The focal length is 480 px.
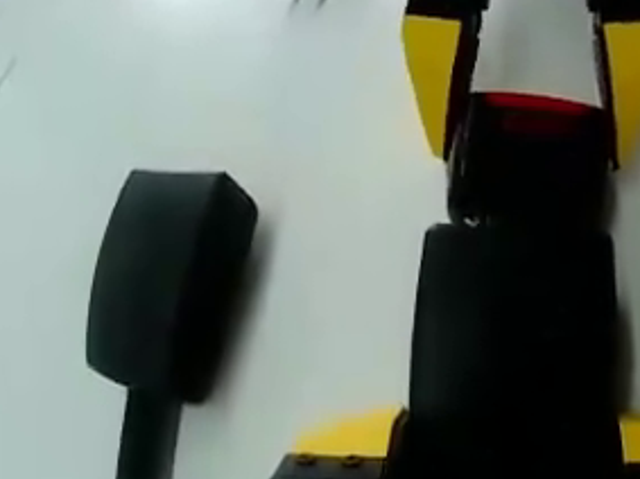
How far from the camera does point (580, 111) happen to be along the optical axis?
126mm

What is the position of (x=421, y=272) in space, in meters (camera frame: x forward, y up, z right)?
(0.114, -0.008, 0.024)

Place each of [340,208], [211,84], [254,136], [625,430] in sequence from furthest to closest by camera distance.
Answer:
[211,84]
[254,136]
[340,208]
[625,430]

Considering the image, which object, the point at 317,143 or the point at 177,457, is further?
the point at 317,143

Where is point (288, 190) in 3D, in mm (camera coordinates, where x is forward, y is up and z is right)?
(180, 18, -12)

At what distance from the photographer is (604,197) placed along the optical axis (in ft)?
0.449

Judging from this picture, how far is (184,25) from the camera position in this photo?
0.891 ft

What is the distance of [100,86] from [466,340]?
268mm

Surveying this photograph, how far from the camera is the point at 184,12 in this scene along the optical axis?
28.3cm

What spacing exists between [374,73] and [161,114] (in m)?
0.112

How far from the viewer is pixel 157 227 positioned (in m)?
0.152

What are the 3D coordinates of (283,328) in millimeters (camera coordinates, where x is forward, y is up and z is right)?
(154, -29, -13)

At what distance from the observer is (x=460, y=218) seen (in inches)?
5.60

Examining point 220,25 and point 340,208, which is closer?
point 340,208

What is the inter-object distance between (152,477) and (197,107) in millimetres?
161

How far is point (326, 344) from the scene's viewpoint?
0.147 metres

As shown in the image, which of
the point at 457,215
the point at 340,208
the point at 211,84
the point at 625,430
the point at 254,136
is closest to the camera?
the point at 625,430

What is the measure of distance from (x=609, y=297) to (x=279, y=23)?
8.41 inches

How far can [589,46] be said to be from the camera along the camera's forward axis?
169mm

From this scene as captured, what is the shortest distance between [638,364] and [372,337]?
0.261 feet

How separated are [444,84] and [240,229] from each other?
0.276 feet

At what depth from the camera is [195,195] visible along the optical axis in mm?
154

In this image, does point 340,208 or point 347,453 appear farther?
point 340,208
